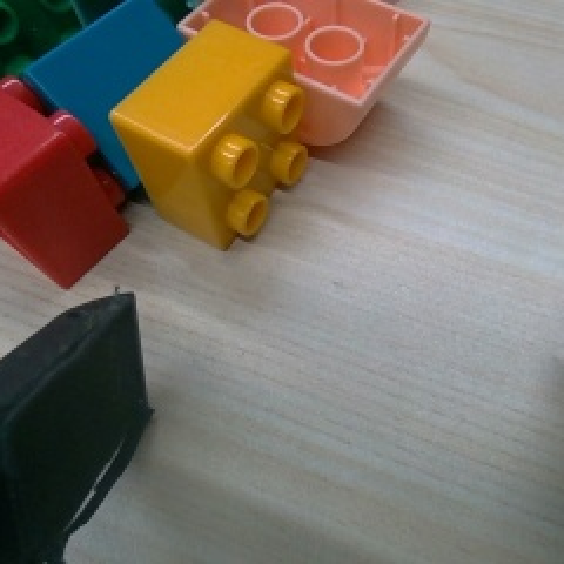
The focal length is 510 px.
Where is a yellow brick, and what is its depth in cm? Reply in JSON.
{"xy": [207, 135], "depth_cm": 8.8}
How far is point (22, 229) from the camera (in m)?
0.093
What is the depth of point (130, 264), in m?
0.113
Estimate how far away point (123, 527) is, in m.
0.089
